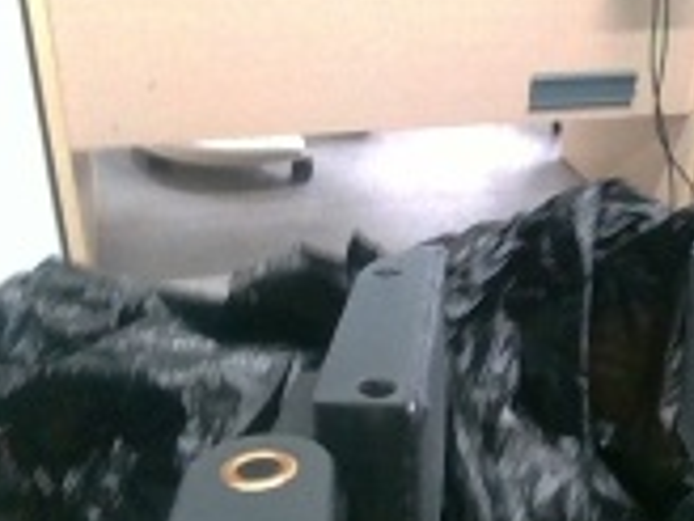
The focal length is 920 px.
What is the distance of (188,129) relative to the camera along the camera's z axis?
151.5cm

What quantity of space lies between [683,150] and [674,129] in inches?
1.78

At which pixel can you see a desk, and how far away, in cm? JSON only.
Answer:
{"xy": [425, 19], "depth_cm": 148.6}

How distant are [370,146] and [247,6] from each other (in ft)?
2.937

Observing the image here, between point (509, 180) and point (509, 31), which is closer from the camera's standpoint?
point (509, 31)

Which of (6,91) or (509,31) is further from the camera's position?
(509,31)

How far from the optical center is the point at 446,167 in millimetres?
2199

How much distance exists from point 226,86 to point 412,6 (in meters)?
0.321

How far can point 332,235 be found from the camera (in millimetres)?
1898

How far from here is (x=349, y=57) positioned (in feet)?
4.915

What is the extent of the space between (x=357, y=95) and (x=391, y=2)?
0.536 ft

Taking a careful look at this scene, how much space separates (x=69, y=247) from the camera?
153.9cm

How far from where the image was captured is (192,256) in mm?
1816

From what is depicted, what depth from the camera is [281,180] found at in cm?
211.9

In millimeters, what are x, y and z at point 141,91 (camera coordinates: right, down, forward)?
(-307, -259, 1467)

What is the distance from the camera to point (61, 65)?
4.677 ft

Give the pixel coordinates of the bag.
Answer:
(86,400)

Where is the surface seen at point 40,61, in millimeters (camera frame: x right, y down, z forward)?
(-434, -286, 1399)
